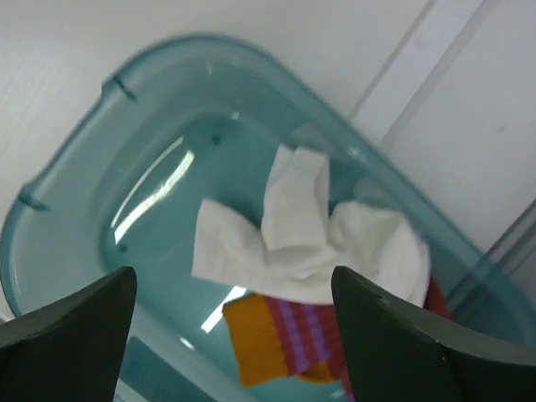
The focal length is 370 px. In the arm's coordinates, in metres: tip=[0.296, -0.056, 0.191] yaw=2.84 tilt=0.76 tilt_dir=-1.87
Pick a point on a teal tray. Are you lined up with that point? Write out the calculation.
Teal tray: at (189, 123)
Going straight down, the gripper lands at: (235, 231)
Error right in the picture ≈ -0.037 m
Error up in the picture ≈ 0.086 m
Picture right, in the arm's axes = (cos(yaw), sin(yaw)) = (cos(2.84), sin(2.84)) = (-0.955, 0.297)
Picture up, in the arm's axes = (-sin(yaw), cos(yaw)) = (-0.297, -0.955)
Move = error right * picture right + error up * picture up = -0.037 * (-0.955, 0.297) + 0.086 * (-0.297, -0.955) = (0.010, -0.093) m
Target = tip + move = (0.296, -0.056) + (0.010, -0.093) = (0.306, -0.149) m
Distance to move = sqrt(0.010^2 + (-0.093)^2) = 0.094 m
Lined up (within 0.02 m)? 0.094 >= 0.02, so no
